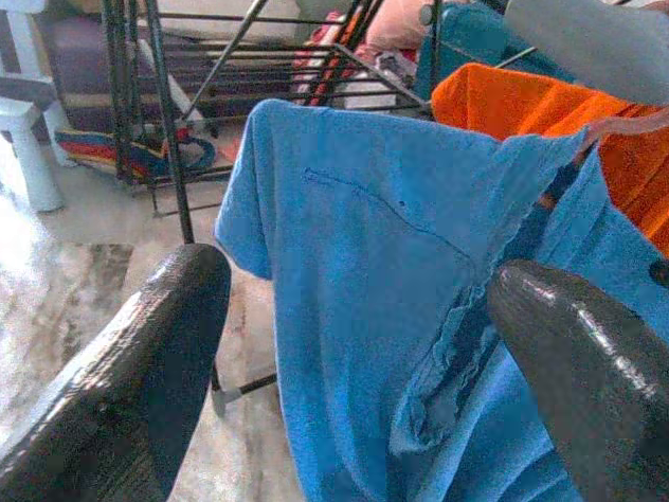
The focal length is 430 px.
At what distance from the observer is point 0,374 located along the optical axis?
804 mm

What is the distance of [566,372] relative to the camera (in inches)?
2.87

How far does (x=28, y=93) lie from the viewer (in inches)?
41.31

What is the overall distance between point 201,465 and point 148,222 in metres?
0.665

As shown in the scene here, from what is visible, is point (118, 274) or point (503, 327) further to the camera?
point (118, 274)

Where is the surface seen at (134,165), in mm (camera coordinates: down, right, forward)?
(-230, -538, 1161)

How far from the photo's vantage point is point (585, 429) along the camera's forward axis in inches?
2.67

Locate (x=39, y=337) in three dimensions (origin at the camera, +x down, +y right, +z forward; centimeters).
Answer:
(17.5, -59.6, 87.0)

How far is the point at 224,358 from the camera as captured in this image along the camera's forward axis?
2.960ft

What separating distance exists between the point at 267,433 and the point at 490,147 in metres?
0.709

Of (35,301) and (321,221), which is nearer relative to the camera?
(321,221)

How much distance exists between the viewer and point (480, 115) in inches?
16.35

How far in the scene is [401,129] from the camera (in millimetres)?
286

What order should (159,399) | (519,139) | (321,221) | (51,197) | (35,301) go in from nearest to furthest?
(159,399) < (519,139) < (321,221) < (35,301) < (51,197)

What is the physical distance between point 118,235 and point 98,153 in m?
0.214

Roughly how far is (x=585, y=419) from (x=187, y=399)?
0.067m

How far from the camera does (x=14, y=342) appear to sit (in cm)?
85.4

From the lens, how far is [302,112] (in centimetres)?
30.1

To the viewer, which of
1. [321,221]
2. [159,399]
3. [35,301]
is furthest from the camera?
[35,301]

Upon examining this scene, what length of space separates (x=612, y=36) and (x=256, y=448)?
80.2 centimetres

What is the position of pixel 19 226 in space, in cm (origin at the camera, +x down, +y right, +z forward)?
(-6.2, -78.8, 107.8)

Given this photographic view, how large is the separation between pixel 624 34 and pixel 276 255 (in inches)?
10.83
